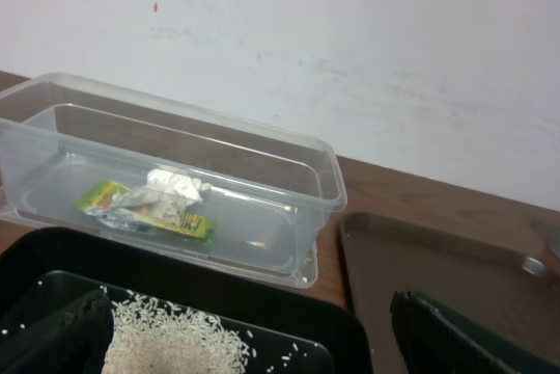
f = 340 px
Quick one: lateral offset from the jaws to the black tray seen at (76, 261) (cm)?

It's 14.4 centimeters left.

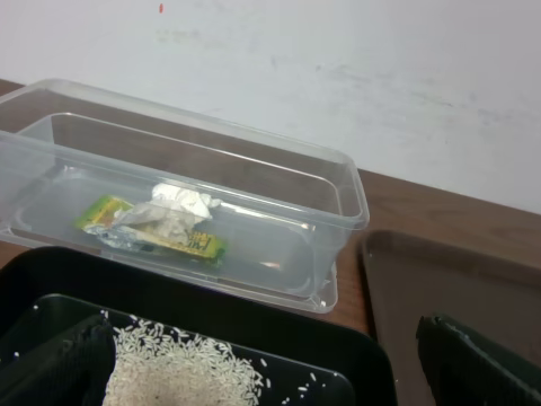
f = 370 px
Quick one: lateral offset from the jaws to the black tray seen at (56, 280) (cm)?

It's 15.7 centimeters left.

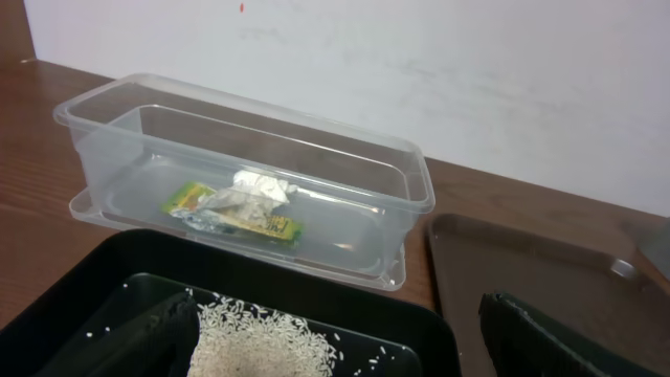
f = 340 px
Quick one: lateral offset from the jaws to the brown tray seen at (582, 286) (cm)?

It's 29.5 centimeters right.

